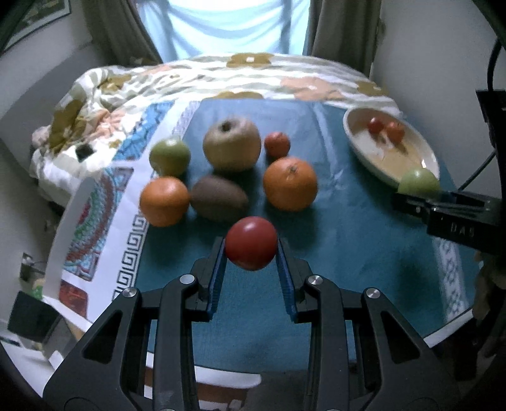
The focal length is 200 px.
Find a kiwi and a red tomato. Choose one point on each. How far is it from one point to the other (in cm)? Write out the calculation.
Kiwi: pixel (219, 198), depth ≈ 19.4 cm
Red tomato: pixel (251, 242), depth ≈ 10.4 cm
Gap in the image plane ≈ 4.0 cm
Depth gap = 19.4 - 10.4 = 9.0 cm
Straight-line distance = √(gap in the image plane² + depth gap²) = √(4.0² + 9.0²) = 9.8 cm
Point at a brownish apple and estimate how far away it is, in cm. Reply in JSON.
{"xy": [231, 144], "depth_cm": 20.6}
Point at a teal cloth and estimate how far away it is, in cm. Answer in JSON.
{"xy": [348, 221], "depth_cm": 20.9}
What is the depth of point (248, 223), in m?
0.110
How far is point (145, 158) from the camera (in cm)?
27.5
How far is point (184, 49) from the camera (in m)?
1.194
